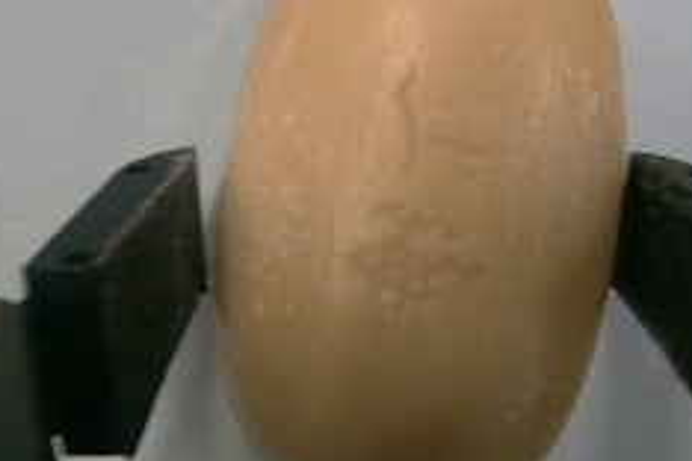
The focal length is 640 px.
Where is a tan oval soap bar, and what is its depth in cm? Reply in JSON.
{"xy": [424, 193], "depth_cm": 8.1}
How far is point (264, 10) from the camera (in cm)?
10.7
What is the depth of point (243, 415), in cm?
9.2
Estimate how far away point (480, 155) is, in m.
0.082
